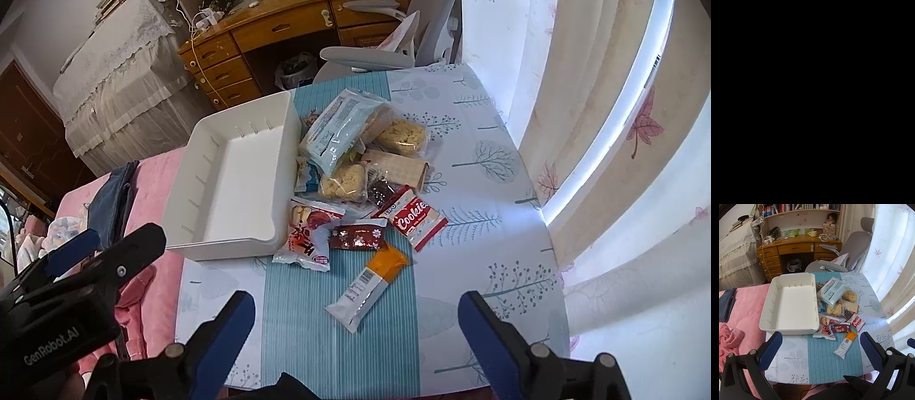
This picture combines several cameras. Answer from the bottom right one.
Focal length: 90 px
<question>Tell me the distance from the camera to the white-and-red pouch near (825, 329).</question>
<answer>Measured from the camera, the white-and-red pouch near (825, 329) is 351 mm away.</answer>
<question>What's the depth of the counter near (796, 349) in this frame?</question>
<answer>The counter near (796, 349) lies at roughly 350 mm from the camera.</answer>
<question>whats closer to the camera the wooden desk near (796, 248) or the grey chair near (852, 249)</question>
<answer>Comparing the wooden desk near (796, 248) with the grey chair near (852, 249), the nearer to the camera is the grey chair.</answer>
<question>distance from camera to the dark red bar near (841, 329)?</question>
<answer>The camera sees the dark red bar near (841, 329) at a depth of 391 mm.</answer>
